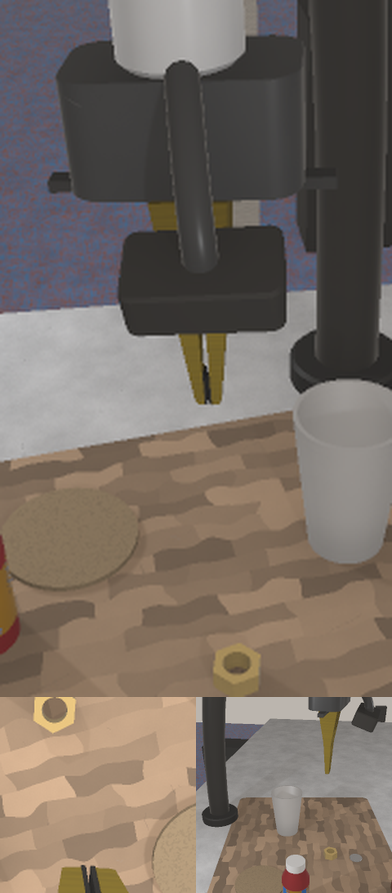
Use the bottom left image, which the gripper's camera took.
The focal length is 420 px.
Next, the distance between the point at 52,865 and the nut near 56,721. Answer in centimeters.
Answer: approx 11.1 centimeters
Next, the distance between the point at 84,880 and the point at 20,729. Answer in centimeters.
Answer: approx 20.2 centimeters
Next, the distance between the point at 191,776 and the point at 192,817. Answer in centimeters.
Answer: approx 2.9 centimeters
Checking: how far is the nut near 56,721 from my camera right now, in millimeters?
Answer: 270 millimeters, roughly.
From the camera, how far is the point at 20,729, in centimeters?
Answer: 28.0 centimeters from the camera.
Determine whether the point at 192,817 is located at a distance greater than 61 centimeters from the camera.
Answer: No
